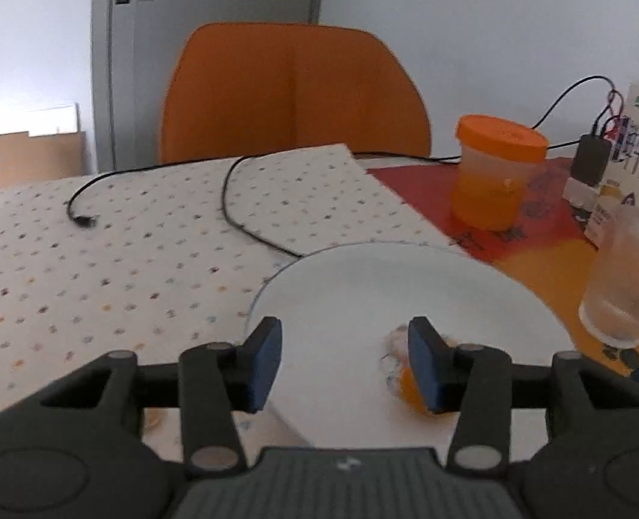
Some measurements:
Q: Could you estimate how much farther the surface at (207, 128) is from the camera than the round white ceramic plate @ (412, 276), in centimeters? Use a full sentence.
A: Depth-wise, the surface at (207, 128) exceeds the round white ceramic plate @ (412, 276) by 31.4 cm.
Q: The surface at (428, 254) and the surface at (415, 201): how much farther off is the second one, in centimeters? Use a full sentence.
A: The surface at (415, 201) sits deeper in the scene than the surface at (428, 254), by 17.3 cm.
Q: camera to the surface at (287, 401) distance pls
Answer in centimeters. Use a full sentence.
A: The surface at (287, 401) has a depth from the camera of 21.9 cm.
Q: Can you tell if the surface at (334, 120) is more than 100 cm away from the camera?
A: Nope
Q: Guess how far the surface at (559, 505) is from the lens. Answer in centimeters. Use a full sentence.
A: Looking through the camera, the surface at (559, 505) is about 4.7 cm away.
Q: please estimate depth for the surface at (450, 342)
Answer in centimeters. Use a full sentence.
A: The surface at (450, 342) has a depth from the camera of 29.4 cm.
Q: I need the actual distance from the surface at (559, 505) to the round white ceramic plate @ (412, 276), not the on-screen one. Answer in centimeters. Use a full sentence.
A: The round white ceramic plate @ (412, 276) lies at a distance from the surface at (559, 505) of about 28.7 cm.
